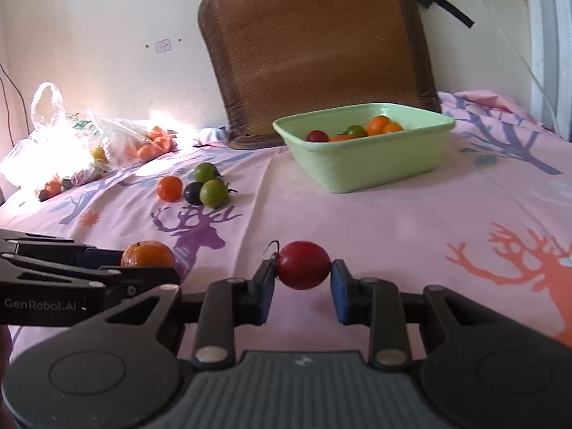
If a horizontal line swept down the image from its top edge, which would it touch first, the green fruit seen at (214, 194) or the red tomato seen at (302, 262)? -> The green fruit.
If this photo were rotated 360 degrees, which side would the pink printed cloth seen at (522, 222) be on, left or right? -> Right.
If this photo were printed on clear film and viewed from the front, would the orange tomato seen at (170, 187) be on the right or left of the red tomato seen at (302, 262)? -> Left.
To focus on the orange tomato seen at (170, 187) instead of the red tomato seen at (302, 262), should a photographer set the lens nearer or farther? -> Farther.
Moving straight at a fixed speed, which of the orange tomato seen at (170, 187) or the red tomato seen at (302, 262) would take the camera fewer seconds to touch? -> The red tomato.
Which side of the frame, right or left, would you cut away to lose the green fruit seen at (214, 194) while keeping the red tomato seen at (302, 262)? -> Left.
